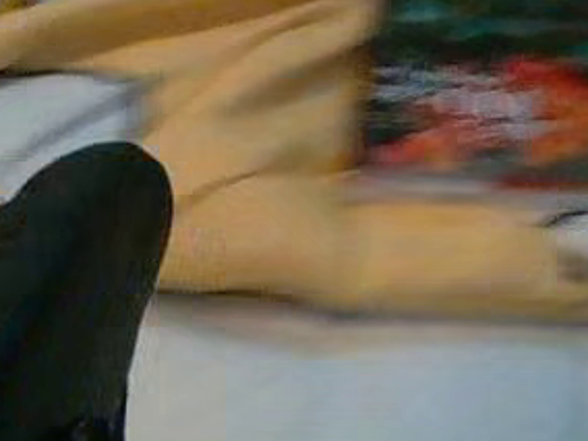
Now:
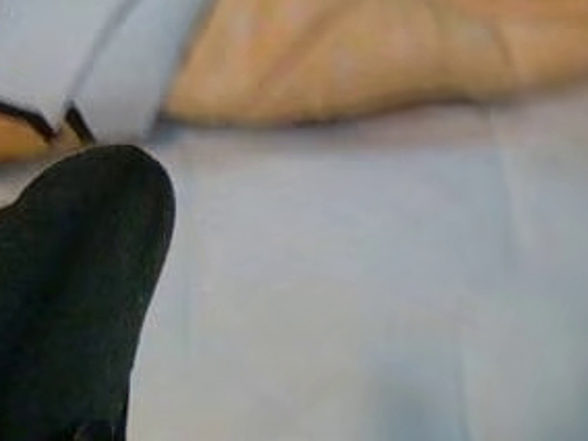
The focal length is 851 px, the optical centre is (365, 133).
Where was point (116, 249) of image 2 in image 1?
on the gripper
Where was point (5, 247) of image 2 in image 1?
on the gripper
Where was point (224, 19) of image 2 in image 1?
hidden
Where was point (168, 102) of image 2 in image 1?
hidden
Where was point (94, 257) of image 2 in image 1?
on the gripper
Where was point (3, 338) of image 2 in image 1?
on the gripper
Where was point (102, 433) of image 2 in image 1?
on the gripper
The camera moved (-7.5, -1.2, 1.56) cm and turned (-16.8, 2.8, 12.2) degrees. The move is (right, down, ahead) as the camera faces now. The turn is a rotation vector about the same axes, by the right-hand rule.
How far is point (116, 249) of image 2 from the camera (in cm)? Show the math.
In image 1: it moves with the camera, so can't triangulate
Estimated depth ≈ 8.2 cm
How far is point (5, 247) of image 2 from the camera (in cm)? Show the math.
In image 1: it moves with the camera, so can't triangulate
Estimated depth ≈ 7.5 cm
